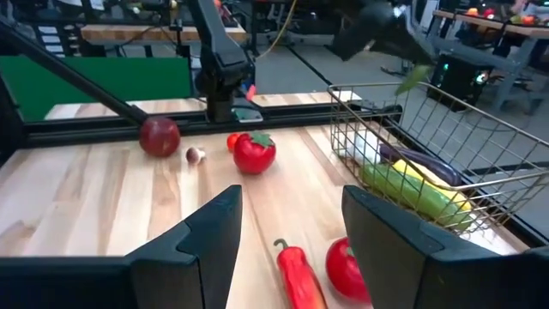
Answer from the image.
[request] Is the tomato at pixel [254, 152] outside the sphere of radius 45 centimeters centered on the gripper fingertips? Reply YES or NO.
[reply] NO
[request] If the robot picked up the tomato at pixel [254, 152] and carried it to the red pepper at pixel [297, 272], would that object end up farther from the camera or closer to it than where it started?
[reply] closer
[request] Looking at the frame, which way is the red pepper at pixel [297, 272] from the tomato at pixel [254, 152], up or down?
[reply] down
